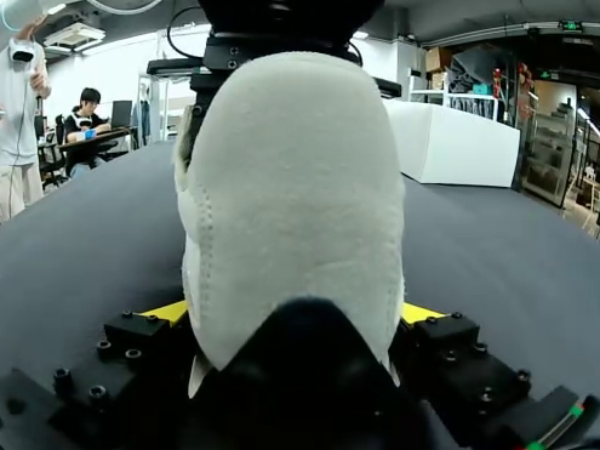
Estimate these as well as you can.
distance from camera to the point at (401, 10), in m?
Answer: 3.433 meters
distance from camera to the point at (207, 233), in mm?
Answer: 64 millimeters
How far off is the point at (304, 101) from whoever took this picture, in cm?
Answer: 6.2 centimeters
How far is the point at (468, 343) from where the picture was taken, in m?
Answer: 0.065 meters
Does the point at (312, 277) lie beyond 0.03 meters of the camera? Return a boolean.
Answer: True
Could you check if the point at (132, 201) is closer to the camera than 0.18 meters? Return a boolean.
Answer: False
